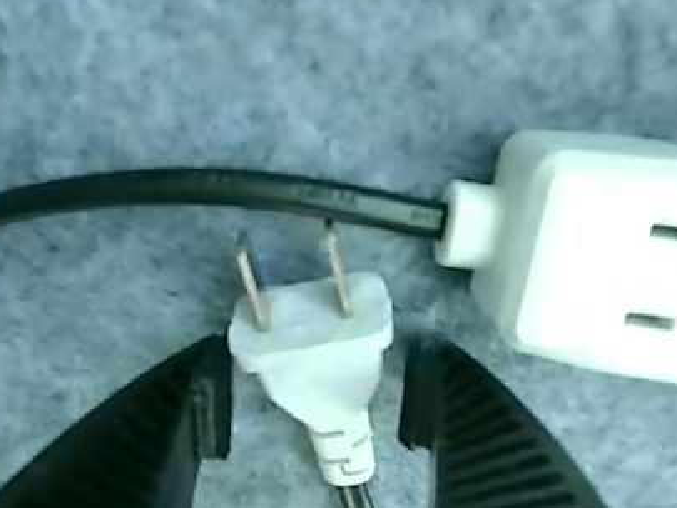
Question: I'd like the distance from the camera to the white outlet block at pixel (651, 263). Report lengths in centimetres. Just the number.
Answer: 9.7

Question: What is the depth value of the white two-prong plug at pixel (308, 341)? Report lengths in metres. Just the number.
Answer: 0.107

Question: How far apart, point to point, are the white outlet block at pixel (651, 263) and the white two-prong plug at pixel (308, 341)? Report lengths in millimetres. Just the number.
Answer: 46

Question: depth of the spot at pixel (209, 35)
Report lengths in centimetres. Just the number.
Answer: 10.1

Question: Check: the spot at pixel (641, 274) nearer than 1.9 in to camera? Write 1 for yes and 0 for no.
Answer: 0

